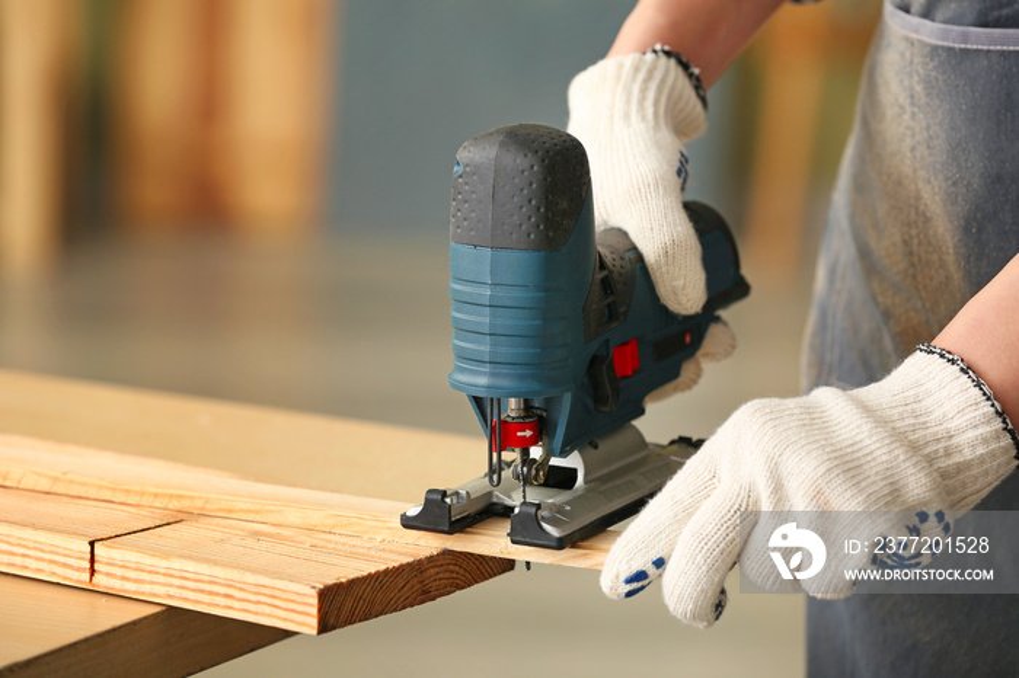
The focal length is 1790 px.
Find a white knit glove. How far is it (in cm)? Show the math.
Position in the image: (814, 470)
Edge pixels: (601, 575), (992, 400)
Span in the image = √((992 − 601)² + (575 − 400)²) = 428 px
Physical span ≈ 18.8 cm
Depth = focal length × physical span ÷ span in the image = 1790 × 18.8 ÷ 428 = 78.6 cm
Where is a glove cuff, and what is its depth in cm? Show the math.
Position in the image: (636, 96)
Edge pixels: (569, 93), (699, 99)
Span in the image = √((699 − 569)² + (99 − 93)²) = 130 px
Physical span ≈ 7.4 cm
Depth = focal length × physical span ÷ span in the image = 1790 × 7.4 ÷ 130 = 101.9 cm
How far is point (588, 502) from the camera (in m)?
0.892
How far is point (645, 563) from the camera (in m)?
0.800
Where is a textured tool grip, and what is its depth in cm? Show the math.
Position in the image: (518, 188)
Edge pixels: (450, 220), (585, 157)
Span in the image = √((585 − 450)² + (220 − 157)²) = 149 px
Physical span ≈ 7.0 cm
Depth = focal length × physical span ÷ span in the image = 1790 × 7.0 ÷ 149 = 84.1 cm
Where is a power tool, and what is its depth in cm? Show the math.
Position in the image: (561, 342)
Edge pixels: (549, 127), (564, 546)
Span in the image = √((564 − 549)² + (546 − 127)²) = 419 px
Physical span ≈ 20.5 cm
Depth = focal length × physical span ÷ span in the image = 1790 × 20.5 ÷ 419 = 87.6 cm
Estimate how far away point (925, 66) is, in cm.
101.7
